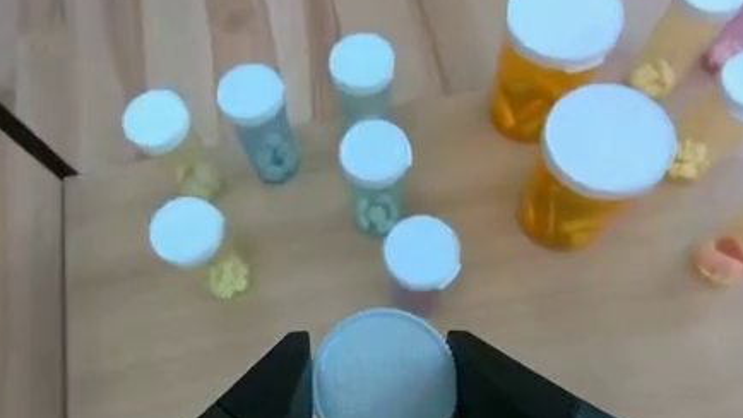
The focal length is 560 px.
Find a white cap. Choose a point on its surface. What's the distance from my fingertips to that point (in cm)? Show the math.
Where the fingertips would meet: pixel (391, 362), depth ≈ 10.9 cm
White cap: pixel (610, 136), depth ≈ 19.7 cm
Ahead = object depth - fingertip depth = 19.7 - 10.9 = 8.8 cm
Right of the fingertips ≈ 8.6 cm
Down from the fingertips ≈ -6.5 cm
Straight-line distance = sqrt(ahead^2 + right^2 + down^2) = sqrt(8.8^2 + 8.6^2 + (-6.5)^2) = 13.9 cm
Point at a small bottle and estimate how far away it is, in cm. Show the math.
Location: (249, 88)
Edges: (239, 136), (285, 110)
Span in pixels = sqrt((285 - 239)^2 + (136 - 110)^2) = 53 px
Real span ≈ 2.3 cm
Distance = focal length * real span / span in pixels = 560 * 2.3 / 53 = 24.3 cm
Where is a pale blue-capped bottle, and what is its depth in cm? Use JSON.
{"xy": [374, 148], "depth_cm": 20.9}
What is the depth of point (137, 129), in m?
0.22
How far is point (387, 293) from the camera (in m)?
0.25
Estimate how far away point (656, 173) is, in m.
0.19
